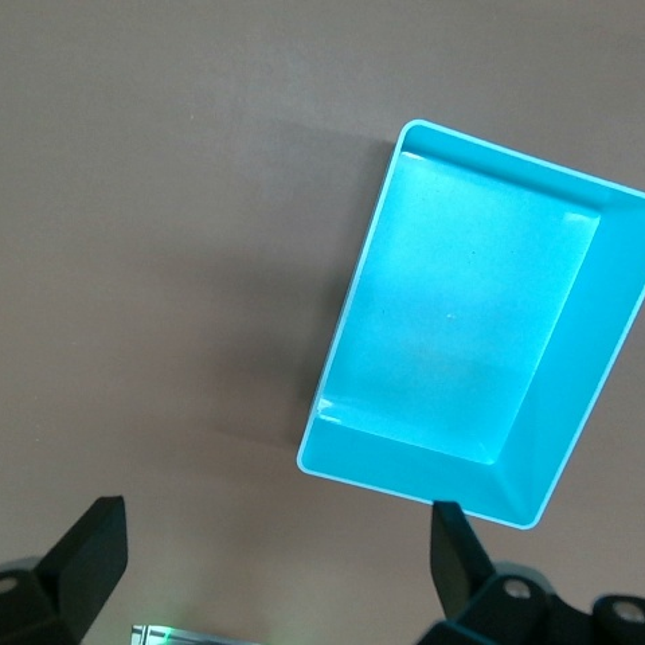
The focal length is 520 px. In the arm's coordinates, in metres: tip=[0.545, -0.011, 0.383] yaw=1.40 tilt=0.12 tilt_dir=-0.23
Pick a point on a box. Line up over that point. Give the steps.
Box: pixel (583, 364)
Spot straight below the gripper: (306, 296)
Gap right in the picture ≈ 0.263 m
Gap up in the picture ≈ -0.056 m
Picture right, in the arm's axes = (cos(yaw), sin(yaw)) = (cos(1.40), sin(1.40)) = (0.170, 0.985)
Picture up, in the arm's axes = (-sin(yaw), cos(yaw)) = (-0.985, 0.170)
Move = gap right × picture right + gap up × picture up = 0.263 × (0.170, 0.985) + (-0.056) × (-0.985, 0.170) = (0.100, 0.250) m
Target = tip + move = (0.545, -0.011) + (0.100, 0.250) = (0.645, 0.239) m
Length of the move = √(0.100² + 0.250²) = 0.269 m
Lined up before moving (within 0.02 m)? 0.269 ≥ 0.02, so no
